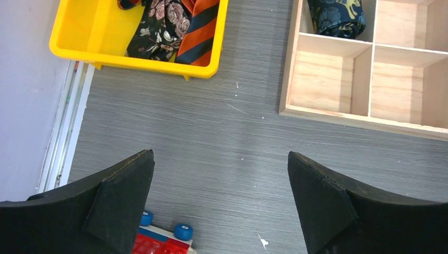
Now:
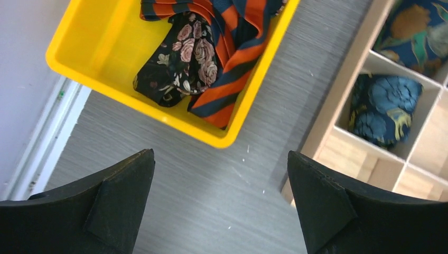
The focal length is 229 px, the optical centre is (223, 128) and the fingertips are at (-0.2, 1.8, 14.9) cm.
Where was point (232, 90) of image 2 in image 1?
[206, 36]
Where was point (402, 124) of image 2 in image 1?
[351, 4]
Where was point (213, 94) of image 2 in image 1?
[191, 41]
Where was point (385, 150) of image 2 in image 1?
[352, 39]
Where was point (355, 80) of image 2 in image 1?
out of view
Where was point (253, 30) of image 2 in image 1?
out of view
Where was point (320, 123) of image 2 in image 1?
[290, 43]
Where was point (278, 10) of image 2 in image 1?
out of view
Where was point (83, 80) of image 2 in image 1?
[84, 56]
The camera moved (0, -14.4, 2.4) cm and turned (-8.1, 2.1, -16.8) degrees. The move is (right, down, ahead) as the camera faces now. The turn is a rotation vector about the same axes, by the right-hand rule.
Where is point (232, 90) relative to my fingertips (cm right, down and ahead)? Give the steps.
In image 1: (206, 36)
Lens distortion: small
With the camera's turn undone = (206, 36) rotated by (8.1, -2.1, 16.8) degrees = (230, -6)
Disparity in y = -6 − 90 = -96 px
Pixels from centre = -6 − 128 = -134 px
Depth = (focal length × move down − pixels from centre × move ahead) / disparity = (229 × (-14.4) − (-134) × 2.4) / (-96) = (-3297.6 − (-321.6)) / (-96) = -2976 / (-96) = 31.0 cm
Right of the camera = (x − centre x) × depth / focal length = (232 − 223) × 31.0 / 229 = 1.2 cm
Down from the camera = (y − centre y) × depth / focal length = (90 − 128) × 31.0 / 229 = -5.1 cm
From the fingertips = (right, down, depth) − fingertips = (1.2, -5.1, 31.0) − (-0.2, 1.8, 14.9) = (1.4, -6.9, 16.1) cm
Between the fingers? no
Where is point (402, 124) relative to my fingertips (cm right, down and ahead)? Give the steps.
In image 1: (351, 4)
Lens distortion: small
With the camera's turn undone = (351, 4) rotated by (8.1, -2.1, 16.8) degrees = (386, 8)
Disparity in y = 8 − 124 = -116 px
Pixels from centre = 8 − 128 = -120 px
Depth = (focal length × move down − pixels from centre × move ahead) / disparity = (229 × (-14.4) − (-120) × 2.4) / (-116) = (-3297.6 − (-288)) / (-116) = -3009.6 / (-116) = 25.9 cm
Right of the camera ≈ 20.5 cm
Down from the camera ≈ -0.4 cm
From the fingertips = (right, down, depth) − fingertips = (20.5, -0.4, 25.9) − (-0.2, 1.8, 14.9) = (20.7, -2.2, 11.0) cm
Between the fingers? no
